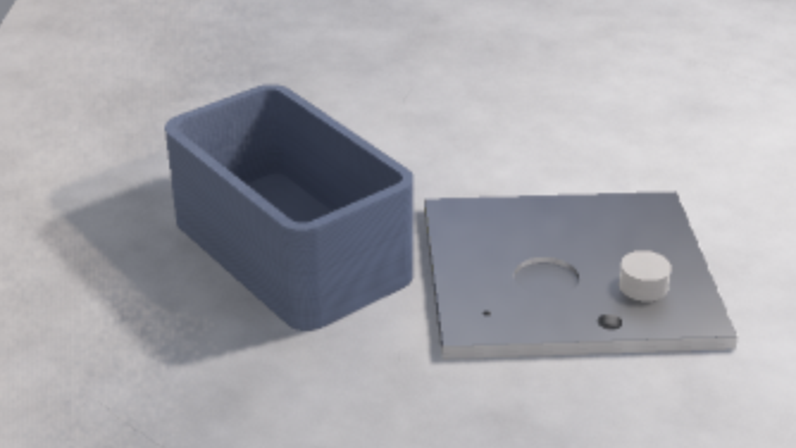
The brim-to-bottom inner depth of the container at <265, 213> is 0.065 m.
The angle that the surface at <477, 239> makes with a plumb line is 90°.
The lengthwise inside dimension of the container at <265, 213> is 0.140 m.
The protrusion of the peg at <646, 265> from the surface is 0.015 m.
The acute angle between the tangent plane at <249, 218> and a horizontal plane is 89°.
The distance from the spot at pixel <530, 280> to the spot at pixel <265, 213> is 0.167 m.
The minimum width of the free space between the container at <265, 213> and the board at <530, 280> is 0.011 m.
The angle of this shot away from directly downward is 55°.
